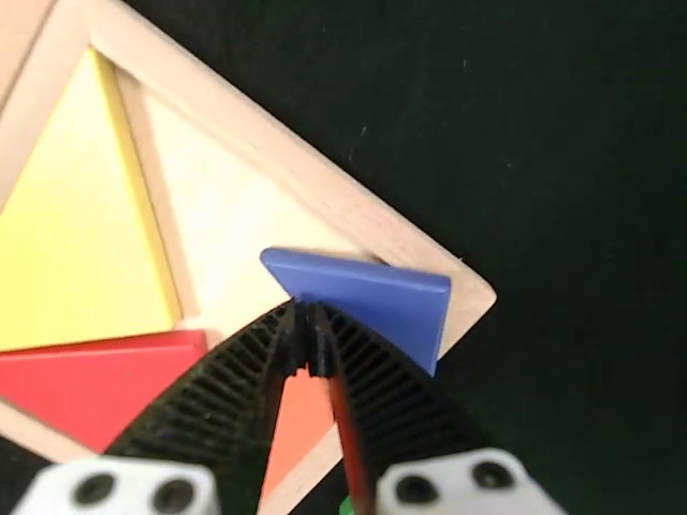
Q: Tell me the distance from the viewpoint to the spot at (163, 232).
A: about 0.134m
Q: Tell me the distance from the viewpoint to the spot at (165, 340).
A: about 0.143m
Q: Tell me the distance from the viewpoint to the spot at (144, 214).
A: about 0.130m
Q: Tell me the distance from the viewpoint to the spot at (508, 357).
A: about 0.151m
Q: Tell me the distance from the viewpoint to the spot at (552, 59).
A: about 0.122m
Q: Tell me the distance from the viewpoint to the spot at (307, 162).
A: about 0.127m
